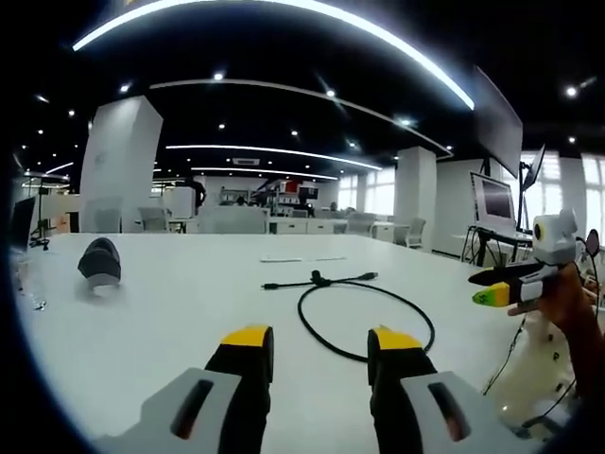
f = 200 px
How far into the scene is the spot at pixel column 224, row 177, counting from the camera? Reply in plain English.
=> Seen from the camera, the spot at pixel column 224, row 177 lies at a depth of 5.7 m.
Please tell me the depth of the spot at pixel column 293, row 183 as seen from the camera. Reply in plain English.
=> Along the camera's viewing axis, the spot at pixel column 293, row 183 is 5.8 m out.
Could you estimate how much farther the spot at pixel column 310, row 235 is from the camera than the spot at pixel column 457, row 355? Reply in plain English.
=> Compared with the spot at pixel column 457, row 355, the spot at pixel column 310, row 235 is farther from the lens by 1.0 m.
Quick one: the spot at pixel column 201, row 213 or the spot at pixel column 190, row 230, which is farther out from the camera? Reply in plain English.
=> Between the spot at pixel column 190, row 230 and the spot at pixel column 201, row 213, the greater distance from the camera belongs to the spot at pixel column 190, row 230.
